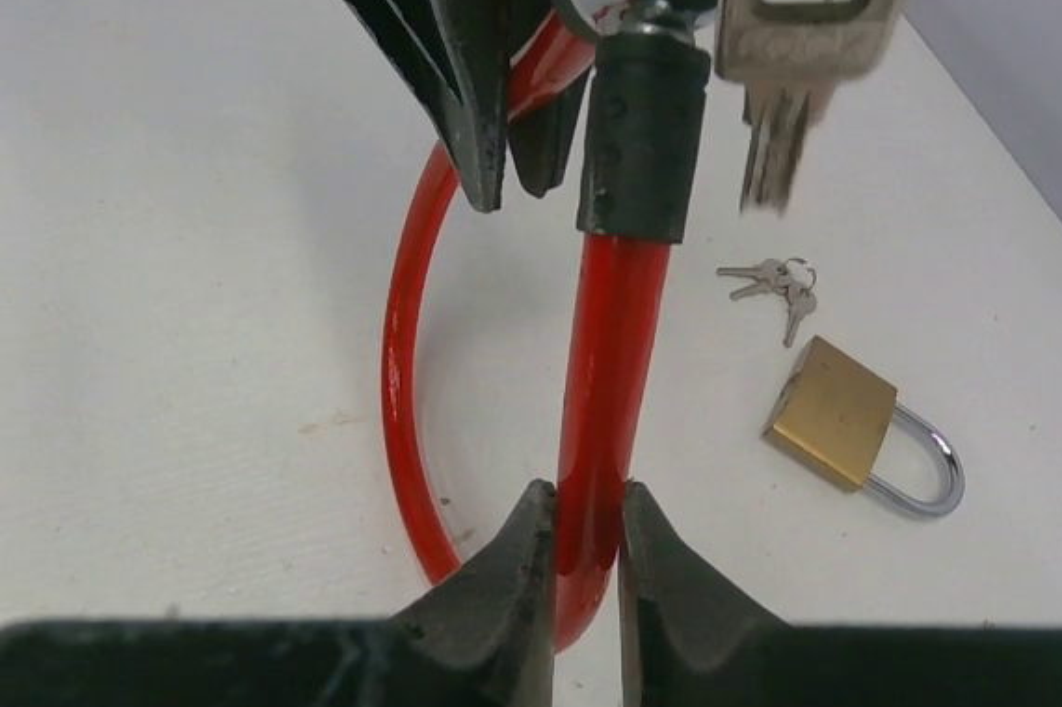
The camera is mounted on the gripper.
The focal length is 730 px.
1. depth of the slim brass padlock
34.1 centimeters
